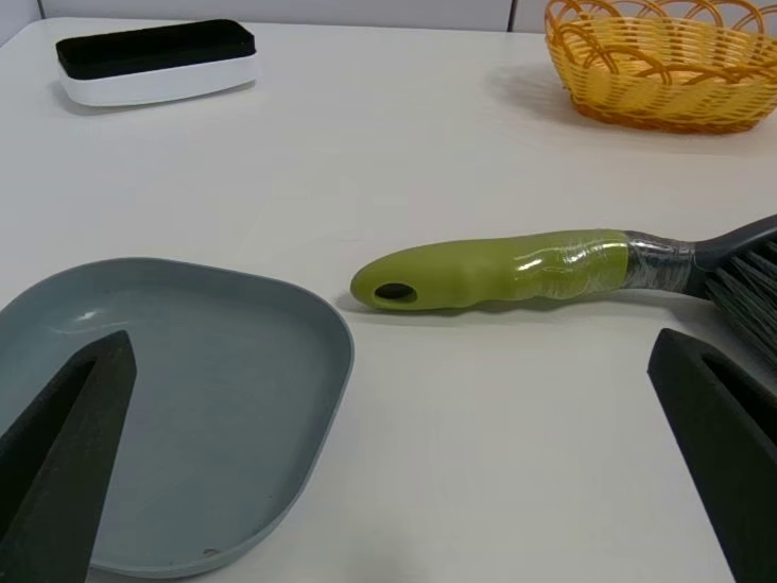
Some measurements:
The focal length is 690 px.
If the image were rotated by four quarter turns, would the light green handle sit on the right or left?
right
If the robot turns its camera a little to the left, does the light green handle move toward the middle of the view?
no
